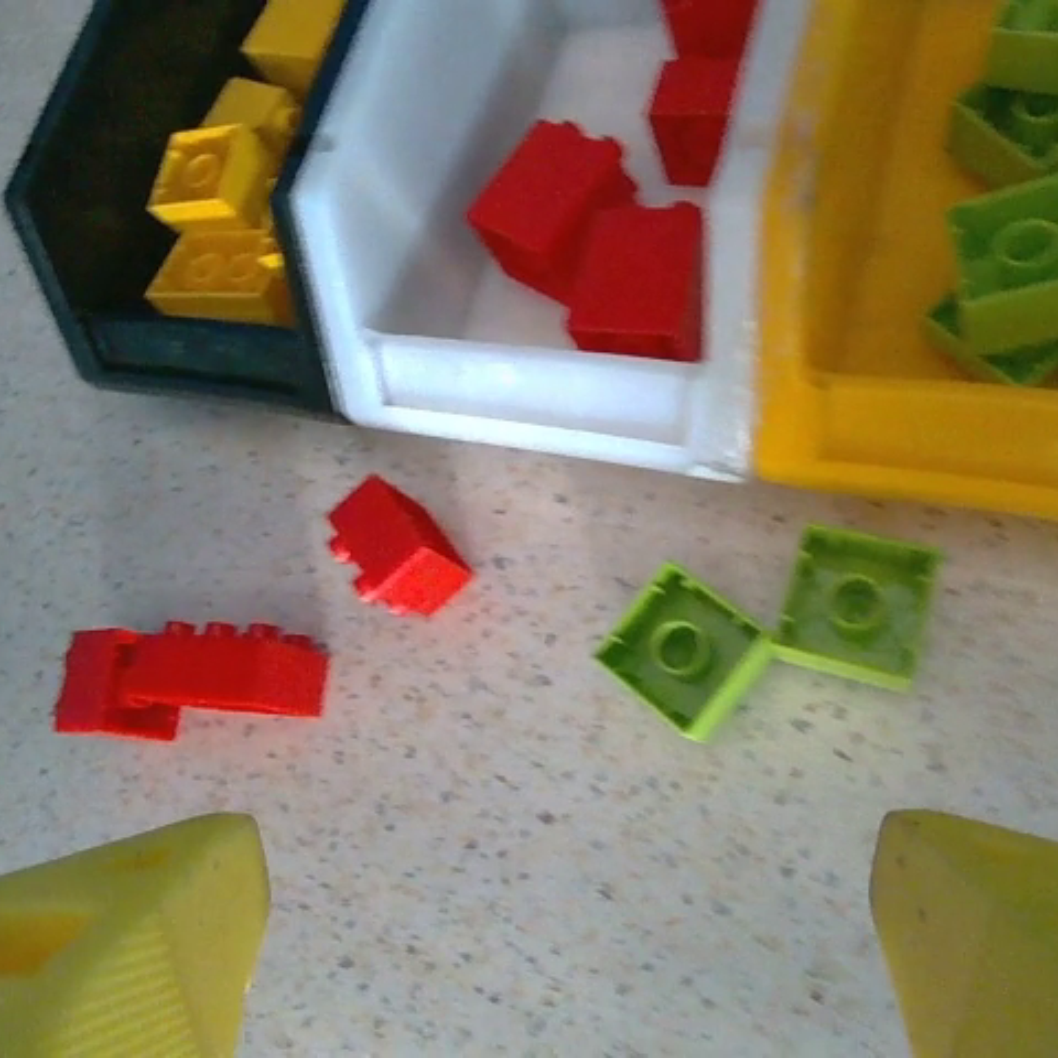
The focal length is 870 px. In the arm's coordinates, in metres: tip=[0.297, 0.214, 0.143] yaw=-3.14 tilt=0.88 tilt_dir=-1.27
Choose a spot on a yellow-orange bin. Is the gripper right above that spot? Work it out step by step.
Yellow-orange bin: pixel (992, 452)
Where the gripper would land: (752, 864)
Offset right in the image ~ 0.063 m
Offset up in the image ~ 0.080 m
Image right, in the arm's axes = (cos(yaw), sin(yaw)) = (cos(-3.14), sin(-3.14)) = (-1.000, -0.002)
Image up, in the arm's axes = (-sin(yaw), cos(yaw)) = (0.002, -1.000)
Move = offset right * image right + offset up * image up = 0.063 * (-1.000, -0.002) + 0.080 * (0.002, -1.000) = (-0.063, -0.080) m
New position = tip + move = (0.297, 0.214) + (-0.063, -0.080) = (0.234, 0.134) m
Distance to move = sqrt((-0.063)**2 + (-0.080)**2) = 0.102 m
Lined up (within 0.02 m)? 0.102 >= 0.02, so no
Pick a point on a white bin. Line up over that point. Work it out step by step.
White bin: pixel (532, 397)
Where the gripper would land: (752, 864)
Offset right in the image ~ -0.041 m
Offset up in the image ~ 0.114 m
Image right, in the arm's axes = (cos(yaw), sin(yaw)) = (cos(-3.14), sin(-3.14)) = (-1.000, -0.002)
Image up, in the arm's axes = (-sin(yaw), cos(yaw)) = (0.002, -1.000)
Move = offset right * image right + offset up * image up = -0.041 * (-1.000, -0.002) + 0.114 * (0.002, -1.000) = (0.041, -0.114) m
New position = tip + move = (0.297, 0.214) + (0.041, -0.114) = (0.338, 0.100) m
Distance to move = sqrt(0.041**2 + (-0.114)**2) = 0.121 m
Lined up before moving (within 0.02 m)? 0.121 >= 0.02, so no
